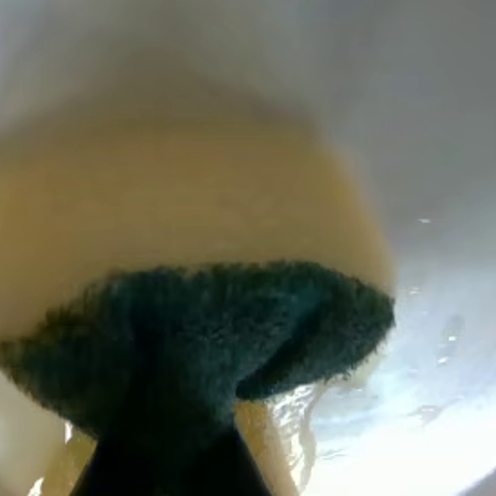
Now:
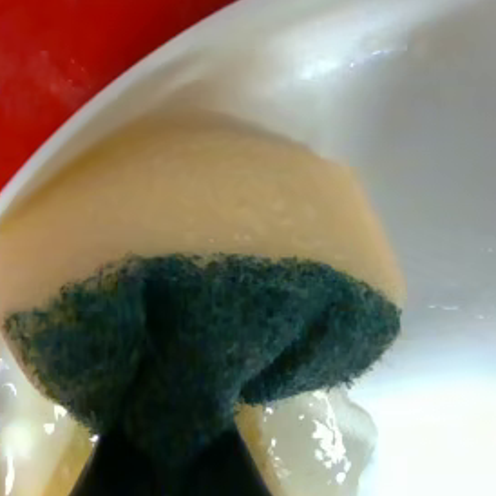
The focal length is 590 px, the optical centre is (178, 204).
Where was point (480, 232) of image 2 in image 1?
out of view
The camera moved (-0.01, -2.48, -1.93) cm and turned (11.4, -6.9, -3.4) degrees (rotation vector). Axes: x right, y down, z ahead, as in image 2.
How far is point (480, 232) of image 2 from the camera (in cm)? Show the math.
In image 1: out of view, so can't triangulate
Depth ≈ 9.8 cm
